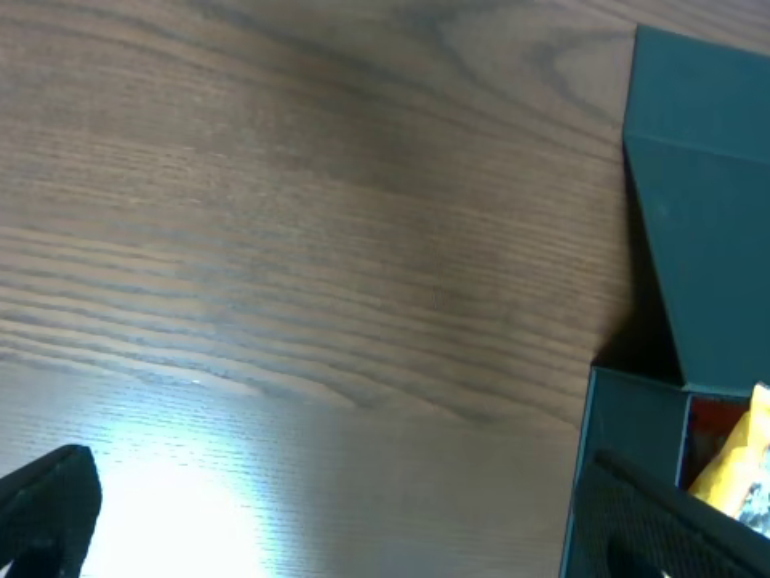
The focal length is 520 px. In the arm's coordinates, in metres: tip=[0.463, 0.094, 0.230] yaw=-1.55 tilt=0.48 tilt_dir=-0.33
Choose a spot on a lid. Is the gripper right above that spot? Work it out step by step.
Lid: pixel (733, 118)
Spot straight below the gripper: (265, 342)
Offset right in the picture ≈ 0.339 m
Offset up in the picture ≈ 0.161 m
Picture right, in the arm's axes = (cos(yaw), sin(yaw)) = (cos(-1.55), sin(-1.55)) = (0.021, -1.000)
Picture up, in the arm's axes = (-sin(yaw), cos(yaw)) = (1.000, 0.021)
Move = offset right · picture right + offset up · picture up = 0.339 · (0.021, -1.000) + 0.161 · (1.000, 0.021) = (0.168, -0.336) m
Target = tip + move = (0.463, 0.094) + (0.168, -0.336) = (0.631, -0.242) m
Distance to move = √(0.168² + (-0.336)²) = 0.376 m
Lined up (within 0.02 m)? 0.376 ≥ 0.02, so no
